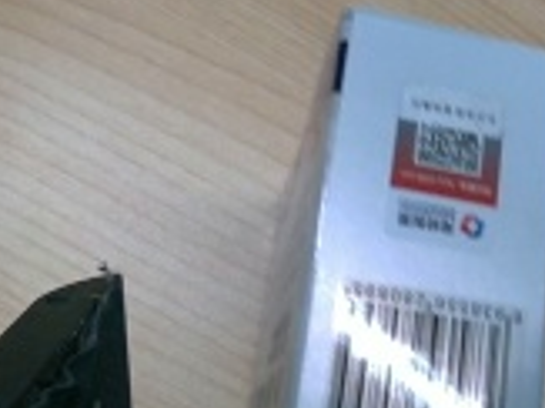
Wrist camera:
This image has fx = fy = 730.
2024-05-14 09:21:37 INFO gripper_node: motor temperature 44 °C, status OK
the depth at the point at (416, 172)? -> Close to 4.1 inches.
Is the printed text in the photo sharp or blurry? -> Blurry and hard to read.
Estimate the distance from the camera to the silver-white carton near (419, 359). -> Depth: 3.8 inches.
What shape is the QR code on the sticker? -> The QR code is square.
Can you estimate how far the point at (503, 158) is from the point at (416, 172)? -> Best guess: 0.5 inches.
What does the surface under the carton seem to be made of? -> It seems to be made of wood or a wood-look laminate.
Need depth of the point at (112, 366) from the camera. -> Approximately 3.6 inches.
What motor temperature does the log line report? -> 44 °C
